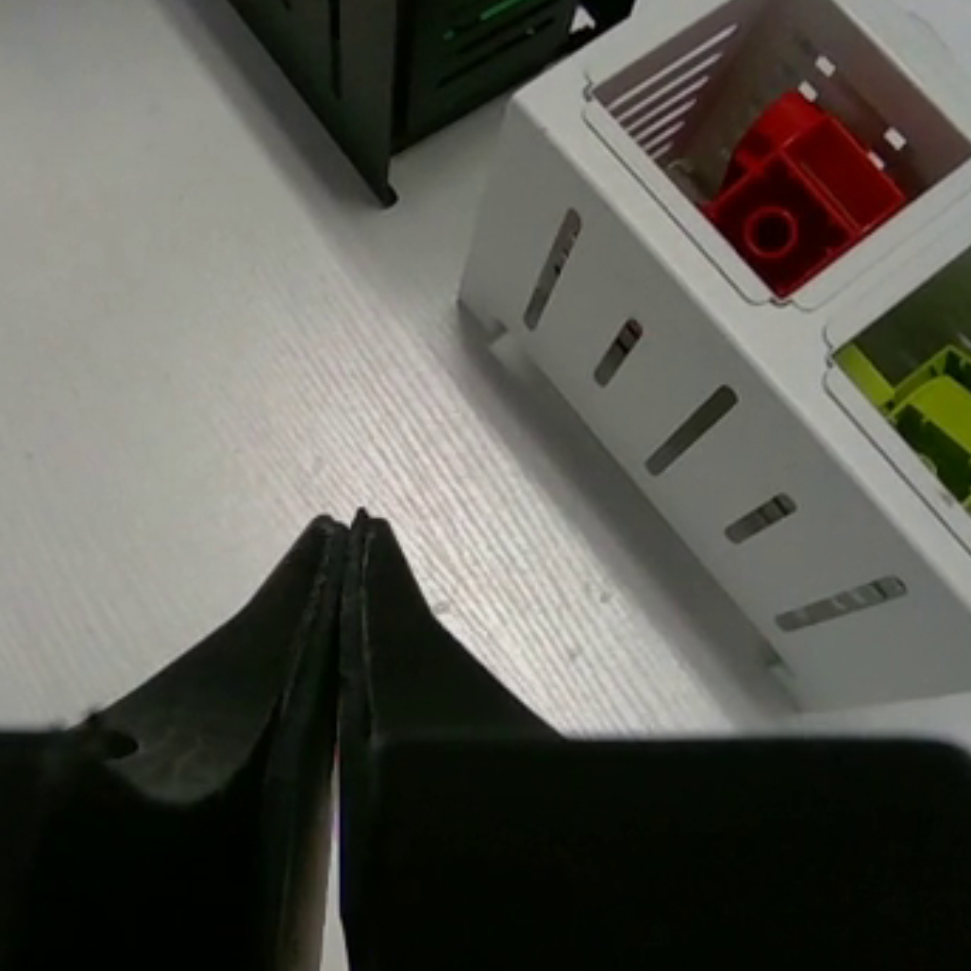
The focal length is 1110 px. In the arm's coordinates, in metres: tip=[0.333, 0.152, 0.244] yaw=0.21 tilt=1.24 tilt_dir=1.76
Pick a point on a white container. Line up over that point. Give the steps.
White container: at (884, 590)
Where the gripper would land: (335, 710)
Gap right in the image ≈ 0.136 m
Gap up in the image ≈ 0.020 m
Image right, in the arm's axes = (cos(yaw), sin(yaw)) = (cos(0.21), sin(0.21)) = (0.978, 0.208)
Image up, in the arm's axes = (-sin(yaw), cos(yaw)) = (-0.208, 0.978)
Move = gap right × image right + gap up × image up = 0.136 × (0.978, 0.208) + 0.020 × (-0.208, 0.978) = (0.129, 0.048) m
Goal = tip + move = (0.333, 0.152) + (0.129, 0.048) = (0.462, 0.200) m
Distance to move = √(0.129² + 0.048²) = 0.138 m
Lined up to begin with (within 0.02 m)? 0.138 ≥ 0.02, so no
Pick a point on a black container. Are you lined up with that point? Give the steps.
Black container: at (406, 7)
Where the gripper would land: (335, 710)
Gap right in the image ≈ 0.014 m
Gap up in the image ≈ 0.187 m
Image right, in the arm's axes = (cos(yaw), sin(yaw)) = (cos(0.21), sin(0.21)) = (0.978, 0.208)
Image up, in the arm's axes = (-sin(yaw), cos(yaw)) = (-0.208, 0.978)
Move = gap right × image right + gap up × image up = 0.014 × (0.978, 0.208) + 0.187 × (-0.208, 0.978) = (-0.025, 0.186) m
Goal = tip + move = (0.333, 0.152) + (-0.025, 0.186) = (0.308, 0.338) m
Distance to move = √((-0.025)² + 0.186²) = 0.188 m
Lined up (within 0.02 m)? 0.188 ≥ 0.02, so no
